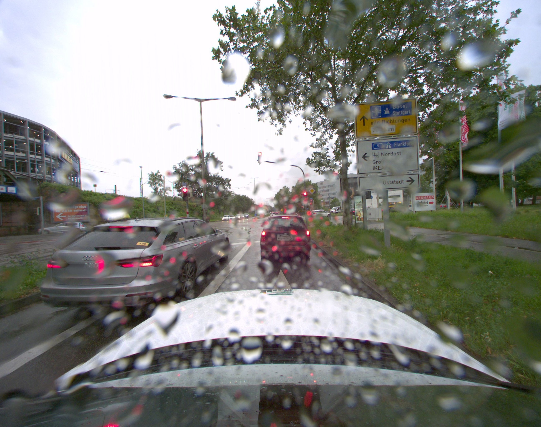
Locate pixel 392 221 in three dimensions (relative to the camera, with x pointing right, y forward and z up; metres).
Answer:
(10.87, 18.66, -0.83)

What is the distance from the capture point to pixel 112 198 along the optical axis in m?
36.3

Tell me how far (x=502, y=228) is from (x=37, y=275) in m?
16.9

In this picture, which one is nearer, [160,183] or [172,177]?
[160,183]

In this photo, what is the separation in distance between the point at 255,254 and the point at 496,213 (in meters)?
20.1

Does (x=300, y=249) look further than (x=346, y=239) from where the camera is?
No

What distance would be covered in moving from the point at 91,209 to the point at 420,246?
133 feet

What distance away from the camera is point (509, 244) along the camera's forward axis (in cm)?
712

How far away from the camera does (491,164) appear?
30.0 metres

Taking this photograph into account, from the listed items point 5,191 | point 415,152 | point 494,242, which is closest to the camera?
point 415,152

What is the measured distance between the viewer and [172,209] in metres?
52.4

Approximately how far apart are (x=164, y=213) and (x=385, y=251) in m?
43.0

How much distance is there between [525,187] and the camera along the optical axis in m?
8.25

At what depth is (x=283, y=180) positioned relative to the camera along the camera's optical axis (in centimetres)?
1690

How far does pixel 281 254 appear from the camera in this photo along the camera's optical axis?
6.16 meters

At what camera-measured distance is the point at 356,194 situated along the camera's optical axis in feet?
23.0

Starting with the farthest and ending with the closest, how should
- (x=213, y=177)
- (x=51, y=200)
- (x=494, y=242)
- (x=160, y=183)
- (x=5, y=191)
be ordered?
(x=213, y=177) > (x=160, y=183) > (x=51, y=200) > (x=5, y=191) > (x=494, y=242)

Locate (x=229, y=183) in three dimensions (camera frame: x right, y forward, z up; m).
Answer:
(-14.56, 66.24, 9.33)

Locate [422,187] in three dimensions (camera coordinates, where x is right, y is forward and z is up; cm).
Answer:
(475, 647, 78)

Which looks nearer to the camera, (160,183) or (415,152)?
(415,152)

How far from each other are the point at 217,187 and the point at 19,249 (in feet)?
176

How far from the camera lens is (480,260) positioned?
13.7ft

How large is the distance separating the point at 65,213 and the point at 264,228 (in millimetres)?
37324
